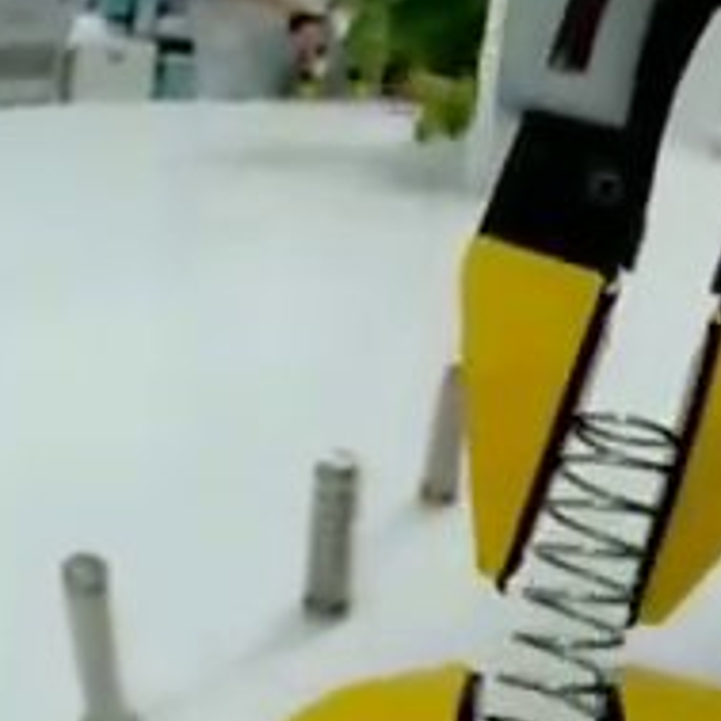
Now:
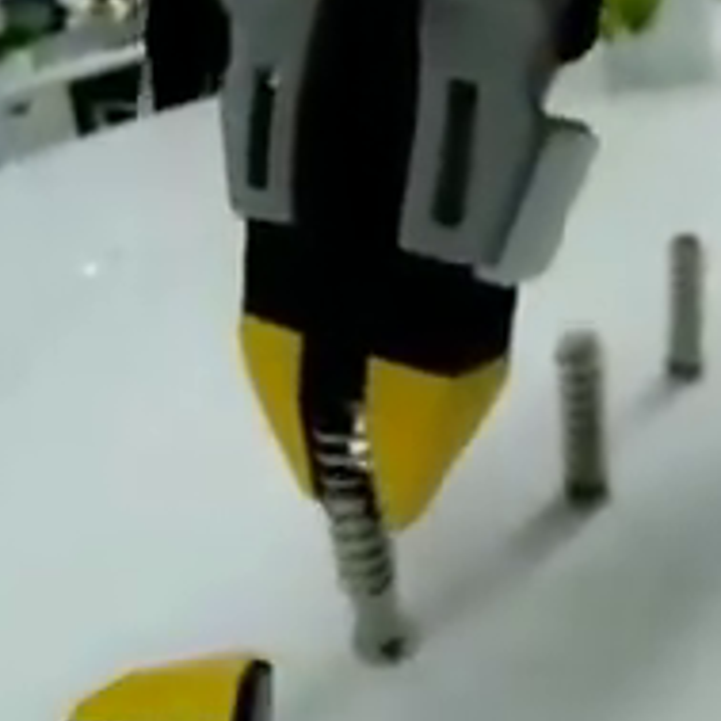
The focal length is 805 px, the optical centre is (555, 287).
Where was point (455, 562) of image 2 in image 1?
[189, 657]
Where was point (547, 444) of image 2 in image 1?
[292, 548]
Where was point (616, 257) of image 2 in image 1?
[386, 364]
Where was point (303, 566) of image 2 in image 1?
[37, 634]
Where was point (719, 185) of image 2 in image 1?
hidden
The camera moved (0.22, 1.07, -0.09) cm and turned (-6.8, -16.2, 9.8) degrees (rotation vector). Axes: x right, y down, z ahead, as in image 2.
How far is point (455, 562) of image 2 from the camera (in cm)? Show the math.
In image 1: (189, 657)
Lens distortion: too large to triangulate
Depth by eye ≈ 23.5 cm
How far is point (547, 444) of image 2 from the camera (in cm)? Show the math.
In image 1: (292, 548)
Lens distortion: too large to triangulate
Depth by eye ≈ 29.0 cm
